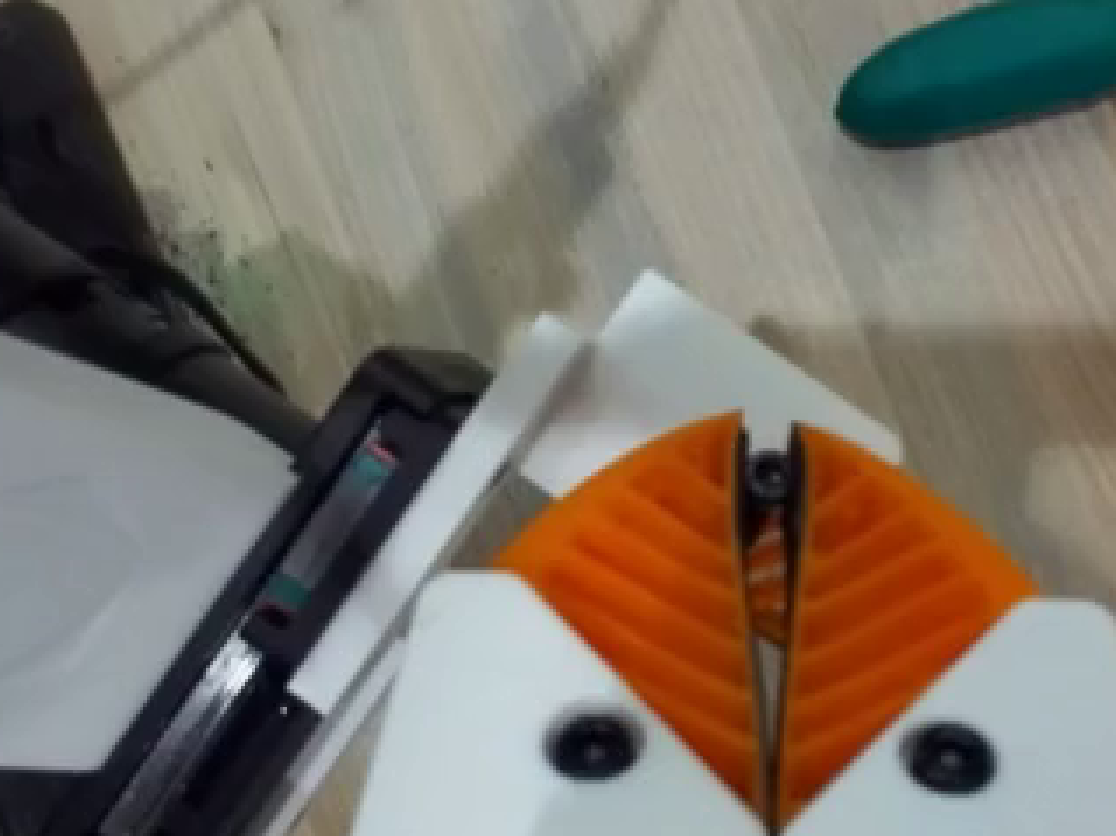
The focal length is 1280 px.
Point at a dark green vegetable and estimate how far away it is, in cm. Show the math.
Position in the image: (1030, 54)
Endpoints: (985, 4), (1012, 120)
Apparent size = √((1012 − 985)² + (120 − 4)²) = 119 px
True size ≈ 3.2 cm
Depth = focal length × true size ÷ apparent size = 1280 × 3.2 ÷ 119 = 34.4 cm
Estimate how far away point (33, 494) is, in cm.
16.6
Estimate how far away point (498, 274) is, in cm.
39.8
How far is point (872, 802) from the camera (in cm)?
11.3
